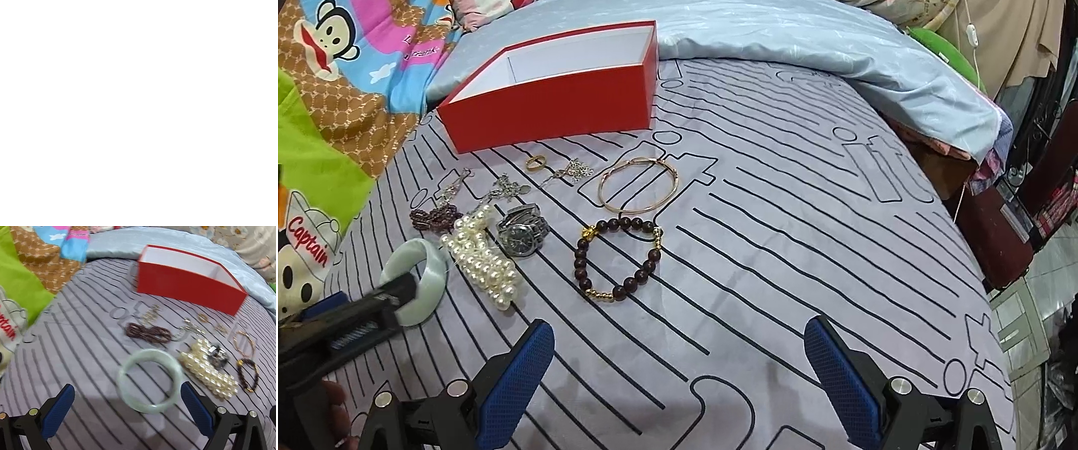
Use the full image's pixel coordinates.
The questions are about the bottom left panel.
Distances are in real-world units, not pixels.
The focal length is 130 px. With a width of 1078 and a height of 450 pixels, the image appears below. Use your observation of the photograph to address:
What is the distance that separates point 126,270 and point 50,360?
0.908 ft

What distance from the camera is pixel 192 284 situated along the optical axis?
0.21m

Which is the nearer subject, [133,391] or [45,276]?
[133,391]

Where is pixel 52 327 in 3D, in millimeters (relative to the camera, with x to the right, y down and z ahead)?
(-134, -19, 176)

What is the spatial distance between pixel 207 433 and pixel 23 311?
0.32m

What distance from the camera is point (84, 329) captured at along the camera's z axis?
179 millimetres

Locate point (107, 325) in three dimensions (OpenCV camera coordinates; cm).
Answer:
(-4.4, -1.9, 18.7)

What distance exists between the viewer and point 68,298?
22.3 centimetres

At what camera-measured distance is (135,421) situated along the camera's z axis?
0.378 feet

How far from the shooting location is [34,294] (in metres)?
0.23

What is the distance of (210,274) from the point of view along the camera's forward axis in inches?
13.08

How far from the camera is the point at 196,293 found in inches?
8.66

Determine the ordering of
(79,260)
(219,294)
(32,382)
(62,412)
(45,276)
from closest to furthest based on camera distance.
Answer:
1. (62,412)
2. (32,382)
3. (219,294)
4. (45,276)
5. (79,260)

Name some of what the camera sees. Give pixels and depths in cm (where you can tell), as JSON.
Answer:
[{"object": "dark bead bracelet", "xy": [247, 374]}, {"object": "watch", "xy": [217, 355], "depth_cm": 15.8}, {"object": "pearls", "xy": [207, 371], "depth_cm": 13.4}, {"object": "red box", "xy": [188, 290], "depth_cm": 22.1}, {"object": "pale green bangle", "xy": [148, 380]}]

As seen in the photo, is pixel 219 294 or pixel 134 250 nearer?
pixel 219 294

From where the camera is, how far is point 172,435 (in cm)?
10.7

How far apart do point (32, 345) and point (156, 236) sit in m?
0.77

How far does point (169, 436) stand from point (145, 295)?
0.747 ft
